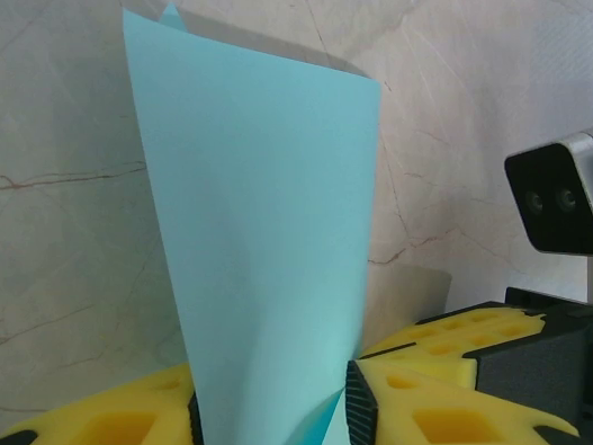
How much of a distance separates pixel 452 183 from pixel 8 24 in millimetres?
165

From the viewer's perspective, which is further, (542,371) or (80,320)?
(542,371)

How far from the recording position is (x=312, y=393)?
0.383ft

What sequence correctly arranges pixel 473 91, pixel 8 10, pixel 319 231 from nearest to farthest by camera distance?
pixel 8 10 → pixel 319 231 → pixel 473 91

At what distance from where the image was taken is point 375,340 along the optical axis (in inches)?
6.44

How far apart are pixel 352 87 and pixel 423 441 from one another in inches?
4.08

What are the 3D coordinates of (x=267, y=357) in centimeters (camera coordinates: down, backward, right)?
(3.0, -9.9, -0.7)

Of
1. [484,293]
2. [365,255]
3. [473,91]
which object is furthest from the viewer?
[484,293]

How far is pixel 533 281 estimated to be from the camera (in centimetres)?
27.0

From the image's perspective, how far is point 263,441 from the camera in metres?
0.10

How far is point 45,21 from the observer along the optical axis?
79 mm

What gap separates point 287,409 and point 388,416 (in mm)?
46

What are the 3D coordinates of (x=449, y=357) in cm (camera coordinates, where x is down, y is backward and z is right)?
(4.1, -13.5, 4.6)

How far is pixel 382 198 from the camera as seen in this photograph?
0.16m

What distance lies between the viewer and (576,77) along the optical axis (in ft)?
0.92

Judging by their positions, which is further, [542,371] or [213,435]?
[542,371]

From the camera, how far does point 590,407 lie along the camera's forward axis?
137 millimetres

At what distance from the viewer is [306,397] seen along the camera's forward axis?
0.375 ft

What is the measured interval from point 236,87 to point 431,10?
10.7cm

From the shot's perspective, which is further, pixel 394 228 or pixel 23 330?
pixel 394 228

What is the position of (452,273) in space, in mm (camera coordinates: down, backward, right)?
(22, -199, 69)

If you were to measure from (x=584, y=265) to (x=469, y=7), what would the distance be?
0.810 feet

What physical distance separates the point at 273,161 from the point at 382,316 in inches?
3.41
